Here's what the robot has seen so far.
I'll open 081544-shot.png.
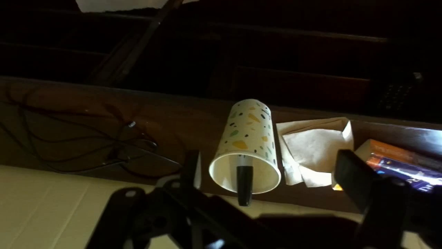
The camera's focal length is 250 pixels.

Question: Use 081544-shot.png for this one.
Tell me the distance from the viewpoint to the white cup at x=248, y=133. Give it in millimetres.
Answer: I'd estimate 305 millimetres.

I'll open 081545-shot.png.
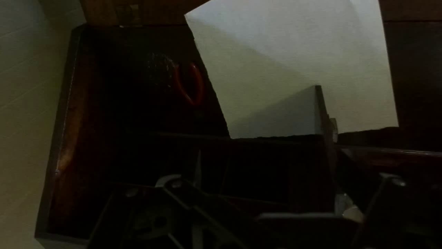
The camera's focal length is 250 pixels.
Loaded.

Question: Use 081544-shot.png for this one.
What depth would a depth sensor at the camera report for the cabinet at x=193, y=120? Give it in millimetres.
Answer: Around 420 millimetres.

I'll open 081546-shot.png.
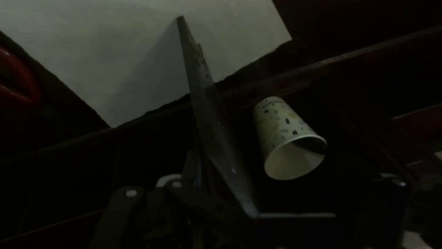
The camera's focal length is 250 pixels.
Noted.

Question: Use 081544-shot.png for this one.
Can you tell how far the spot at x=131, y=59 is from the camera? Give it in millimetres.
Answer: Depth: 453 millimetres.

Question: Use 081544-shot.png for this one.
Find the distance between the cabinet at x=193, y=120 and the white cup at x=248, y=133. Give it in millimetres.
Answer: Somewhere around 140 millimetres.

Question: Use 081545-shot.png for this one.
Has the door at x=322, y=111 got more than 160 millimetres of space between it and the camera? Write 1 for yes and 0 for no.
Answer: 1

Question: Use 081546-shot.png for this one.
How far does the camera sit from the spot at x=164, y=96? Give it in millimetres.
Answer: Looks like 374 millimetres.

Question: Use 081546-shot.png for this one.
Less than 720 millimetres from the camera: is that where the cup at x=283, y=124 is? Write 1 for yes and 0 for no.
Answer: 1

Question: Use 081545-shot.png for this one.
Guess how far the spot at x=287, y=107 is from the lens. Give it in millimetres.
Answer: I'd estimate 450 millimetres.

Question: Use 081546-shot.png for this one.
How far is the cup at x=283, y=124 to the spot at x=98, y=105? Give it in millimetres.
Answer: Just about 262 millimetres.

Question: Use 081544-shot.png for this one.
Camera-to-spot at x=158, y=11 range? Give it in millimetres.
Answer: Depth: 545 millimetres.

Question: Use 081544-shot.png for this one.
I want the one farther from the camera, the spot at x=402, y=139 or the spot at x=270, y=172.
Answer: The spot at x=402, y=139, by depth.

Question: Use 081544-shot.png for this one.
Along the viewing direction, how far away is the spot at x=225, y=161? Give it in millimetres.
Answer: 340 millimetres from the camera.

